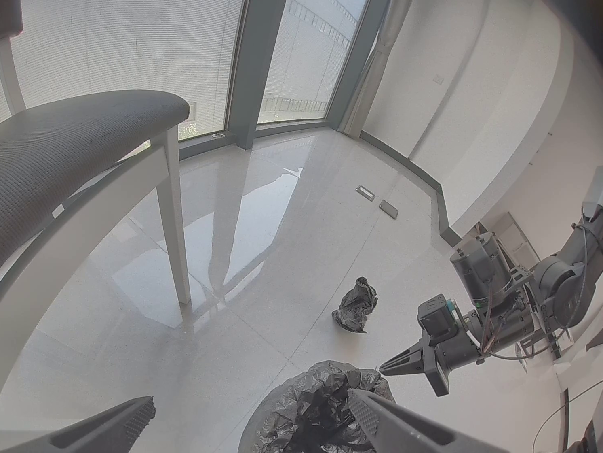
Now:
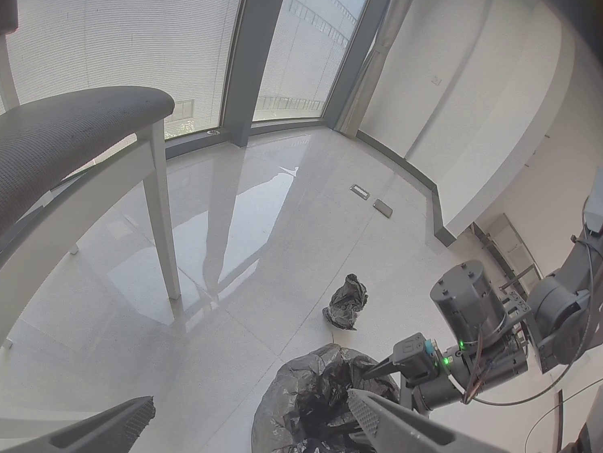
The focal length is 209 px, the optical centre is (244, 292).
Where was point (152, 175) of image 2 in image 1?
[166, 181]
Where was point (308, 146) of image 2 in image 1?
[311, 147]
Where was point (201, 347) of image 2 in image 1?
[211, 351]
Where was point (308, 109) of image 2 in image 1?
[311, 110]
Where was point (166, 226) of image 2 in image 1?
[178, 232]
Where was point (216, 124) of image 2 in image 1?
[221, 127]
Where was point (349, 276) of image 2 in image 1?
[359, 279]
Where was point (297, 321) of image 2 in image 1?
[305, 324]
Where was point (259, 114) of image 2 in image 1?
[262, 116]
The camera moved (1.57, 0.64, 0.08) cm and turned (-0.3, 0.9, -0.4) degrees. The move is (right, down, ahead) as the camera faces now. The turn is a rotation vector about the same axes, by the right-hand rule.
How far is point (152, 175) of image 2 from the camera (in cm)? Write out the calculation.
Match in image 1: (166, 181)
Lens distortion: too large to triangulate
Estimated depth ~ 23.5 cm
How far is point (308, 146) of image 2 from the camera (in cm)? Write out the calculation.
Match in image 1: (311, 147)
Lens distortion: too large to triangulate
Estimated depth ~ 126.4 cm
